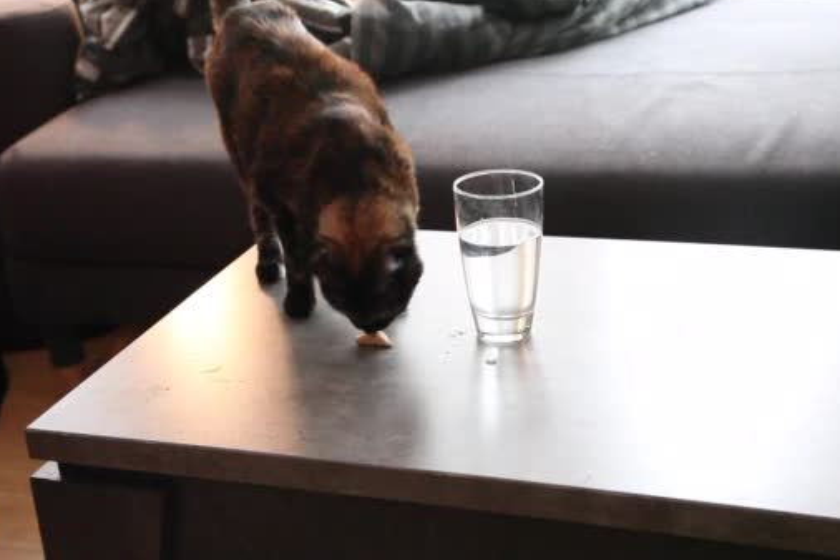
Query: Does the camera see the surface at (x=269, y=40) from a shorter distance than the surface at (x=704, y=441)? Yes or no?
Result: no
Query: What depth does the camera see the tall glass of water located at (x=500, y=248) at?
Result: ~1.25 meters
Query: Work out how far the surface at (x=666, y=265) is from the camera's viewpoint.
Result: ~1.39 meters
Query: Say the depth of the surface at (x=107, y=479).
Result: ~1.23 meters
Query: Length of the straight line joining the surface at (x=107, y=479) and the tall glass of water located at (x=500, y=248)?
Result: ~0.36 meters
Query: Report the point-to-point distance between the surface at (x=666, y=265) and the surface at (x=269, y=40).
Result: ~0.42 meters
